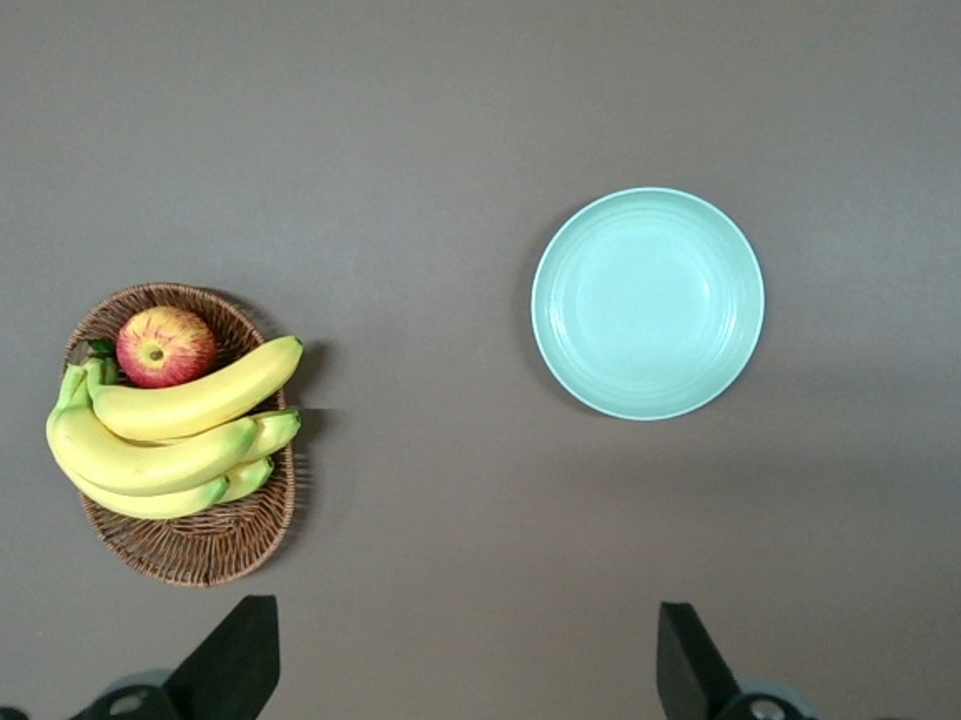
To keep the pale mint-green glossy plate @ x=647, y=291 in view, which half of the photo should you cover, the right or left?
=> left
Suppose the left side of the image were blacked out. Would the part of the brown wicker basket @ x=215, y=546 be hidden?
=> yes
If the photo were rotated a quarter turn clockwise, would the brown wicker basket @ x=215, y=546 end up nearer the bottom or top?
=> top
